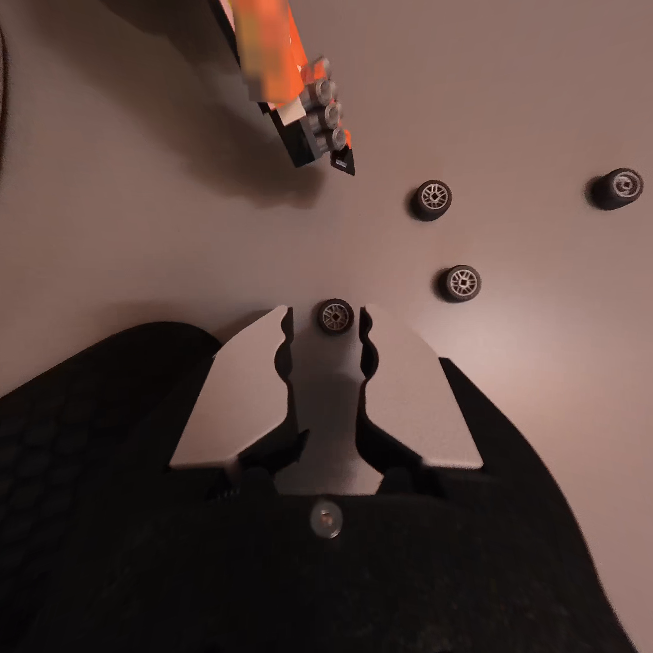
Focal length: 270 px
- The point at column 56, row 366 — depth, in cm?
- Maybe 15.0 cm.
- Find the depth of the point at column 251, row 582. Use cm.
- The point at column 251, row 582 sits about 4.2 cm away.
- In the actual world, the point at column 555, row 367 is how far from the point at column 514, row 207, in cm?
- That's roughly 9.8 cm.
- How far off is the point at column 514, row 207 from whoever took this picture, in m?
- Close to 0.164 m.
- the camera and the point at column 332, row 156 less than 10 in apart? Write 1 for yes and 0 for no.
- 1
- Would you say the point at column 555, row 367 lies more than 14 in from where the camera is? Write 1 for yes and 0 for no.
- 0
